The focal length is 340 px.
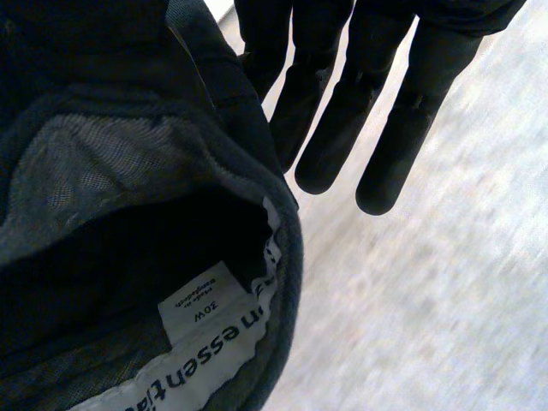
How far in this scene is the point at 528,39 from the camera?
60.1 centimetres

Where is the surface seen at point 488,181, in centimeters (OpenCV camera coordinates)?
(36.0, -3.4, 55.4)

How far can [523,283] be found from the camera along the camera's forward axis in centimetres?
49.7

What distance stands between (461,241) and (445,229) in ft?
0.092

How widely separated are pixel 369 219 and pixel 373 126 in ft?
0.601

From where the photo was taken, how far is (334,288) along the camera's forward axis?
583 mm

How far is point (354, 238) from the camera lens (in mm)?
596

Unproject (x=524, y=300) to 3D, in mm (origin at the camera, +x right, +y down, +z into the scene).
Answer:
(372, 143, 490)

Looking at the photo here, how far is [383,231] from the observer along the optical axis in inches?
22.92

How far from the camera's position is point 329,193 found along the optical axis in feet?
2.088

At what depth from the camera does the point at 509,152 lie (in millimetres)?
558

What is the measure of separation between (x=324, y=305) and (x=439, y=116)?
0.396 metres

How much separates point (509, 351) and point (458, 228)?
0.614ft

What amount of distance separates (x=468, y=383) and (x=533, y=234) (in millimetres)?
244

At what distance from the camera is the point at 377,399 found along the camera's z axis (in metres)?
0.512

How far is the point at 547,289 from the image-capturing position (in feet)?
1.597

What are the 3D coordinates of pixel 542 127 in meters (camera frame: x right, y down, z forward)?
(0.451, -0.126, 0.555)

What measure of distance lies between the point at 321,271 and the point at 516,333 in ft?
0.973
